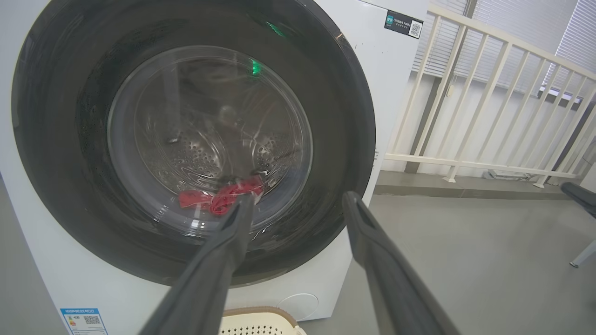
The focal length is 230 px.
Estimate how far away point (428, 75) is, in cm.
137.7
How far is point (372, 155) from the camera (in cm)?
35.5
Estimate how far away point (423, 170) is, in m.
1.627
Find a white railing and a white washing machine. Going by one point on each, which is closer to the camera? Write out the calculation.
White railing: at (481, 159), depth ≈ 156.9 cm
White washing machine: at (172, 66), depth ≈ 30.4 cm
Comparison: 30.4 < 156.9
Closer to the camera: white washing machine
